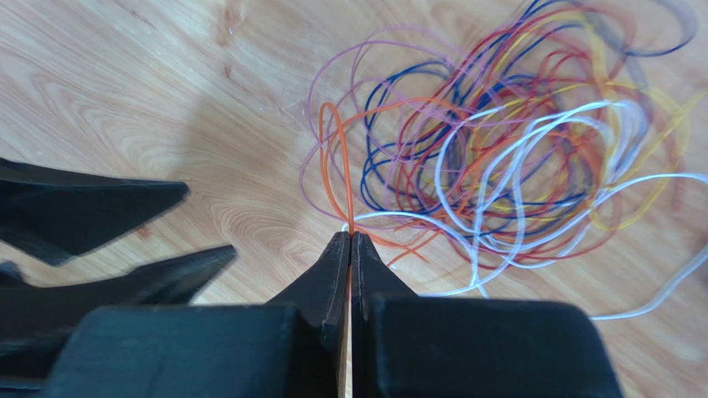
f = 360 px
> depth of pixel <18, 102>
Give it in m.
Depth: 0.267 m.
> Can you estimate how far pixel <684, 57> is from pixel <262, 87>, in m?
About 0.285 m, straight-line.
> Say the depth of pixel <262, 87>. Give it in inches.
Maybe 10.0 in.
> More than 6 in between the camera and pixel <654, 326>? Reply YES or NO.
YES
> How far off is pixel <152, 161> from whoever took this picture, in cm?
Roughly 27.0 cm.
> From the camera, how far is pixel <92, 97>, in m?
0.263 m or so.
